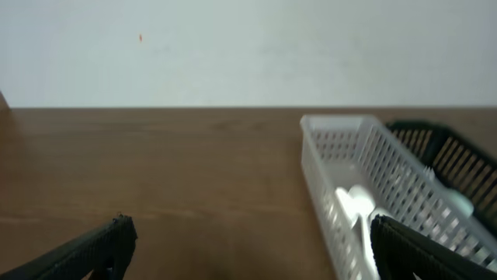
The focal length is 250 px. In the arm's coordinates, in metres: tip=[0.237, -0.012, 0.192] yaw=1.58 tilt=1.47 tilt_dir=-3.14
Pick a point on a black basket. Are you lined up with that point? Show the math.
Black basket: at (464, 168)
Spot straight below the gripper: below the image
Error right in the image ≈ 0.327 m
Error up in the image ≈ 0.231 m
Image right, in the arm's axes = (cos(yaw), sin(yaw)) = (cos(1.58), sin(1.58)) = (-0.009, 1.000)
Image up, in the arm's axes = (-sin(yaw), cos(yaw)) = (-1.000, -0.009)
Move = error right * image right + error up * image up = 0.327 * (-0.009, 1.000) + 0.231 * (-1.000, -0.009) = (-0.234, 0.325) m
New position = tip + move = (0.237, -0.012) + (-0.234, 0.325) = (0.003, 0.313) m
Length of the move = sqrt((-0.234)^2 + 0.325^2) = 0.400 m
Lined up (within 0.02 m)? 0.400 >= 0.02, so no
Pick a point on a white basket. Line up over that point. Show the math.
White basket: at (354, 154)
Spot straight below the gripper: below the image
Error right in the image ≈ 0.191 m
Error up in the image ≈ 0.299 m
Image right, in the arm's axes = (cos(yaw), sin(yaw)) = (cos(1.58), sin(1.58)) = (-0.009, 1.000)
Image up, in the arm's axes = (-sin(yaw), cos(yaw)) = (-1.000, -0.009)
Move = error right * image right + error up * image up = 0.191 * (-0.009, 1.000) + 0.299 * (-1.000, -0.009) = (-0.301, 0.188) m
New position = tip + move = (0.237, -0.012) + (-0.301, 0.188) = (-0.064, 0.176) m
Length of the move = sqrt((-0.301)^2 + 0.188^2) = 0.355 m
Lined up already (within 0.02 m)? 0.355 >= 0.02, so no
